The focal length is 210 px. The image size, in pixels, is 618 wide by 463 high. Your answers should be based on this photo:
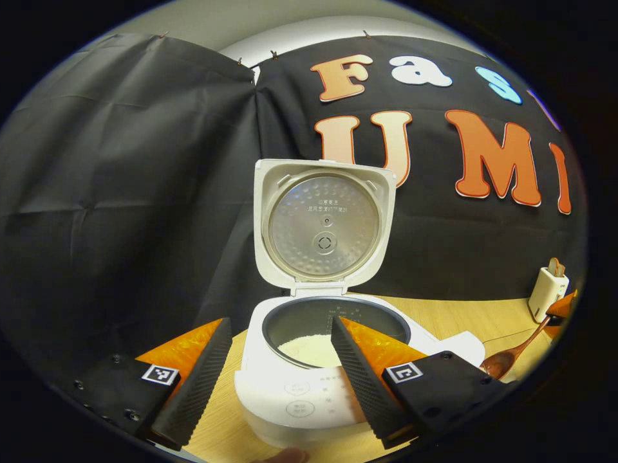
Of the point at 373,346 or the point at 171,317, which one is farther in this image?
the point at 171,317

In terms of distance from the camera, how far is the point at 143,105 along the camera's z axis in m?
0.404

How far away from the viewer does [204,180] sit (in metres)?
0.668

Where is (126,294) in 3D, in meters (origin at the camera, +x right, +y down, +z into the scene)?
(-0.532, 0.217, 0.403)

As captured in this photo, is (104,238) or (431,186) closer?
(104,238)

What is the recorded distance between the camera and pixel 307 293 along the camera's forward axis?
0.387 m

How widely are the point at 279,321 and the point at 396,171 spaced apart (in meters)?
0.573

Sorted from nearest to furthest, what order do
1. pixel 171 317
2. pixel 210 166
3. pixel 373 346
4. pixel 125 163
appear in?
pixel 373 346, pixel 125 163, pixel 171 317, pixel 210 166

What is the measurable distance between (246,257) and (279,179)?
1.796 ft

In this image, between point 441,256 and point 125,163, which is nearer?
point 125,163

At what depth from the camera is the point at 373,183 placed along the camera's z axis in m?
0.349

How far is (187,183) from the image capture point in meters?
0.606

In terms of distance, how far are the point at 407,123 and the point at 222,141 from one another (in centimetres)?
71.9

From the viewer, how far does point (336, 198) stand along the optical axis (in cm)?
35.0

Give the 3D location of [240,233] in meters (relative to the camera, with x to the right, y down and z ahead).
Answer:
(-0.271, 0.007, 0.782)

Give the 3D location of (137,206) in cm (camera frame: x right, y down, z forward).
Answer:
(-49.5, -8.7, 44.4)

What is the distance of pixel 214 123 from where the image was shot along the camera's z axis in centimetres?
69.6

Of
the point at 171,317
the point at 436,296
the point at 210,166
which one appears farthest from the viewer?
the point at 210,166

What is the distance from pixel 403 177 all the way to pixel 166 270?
826mm

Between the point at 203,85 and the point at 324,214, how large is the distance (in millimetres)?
930

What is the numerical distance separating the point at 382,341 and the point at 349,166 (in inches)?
11.91

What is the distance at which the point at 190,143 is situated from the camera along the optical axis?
1.976 ft

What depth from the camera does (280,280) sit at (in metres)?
0.374
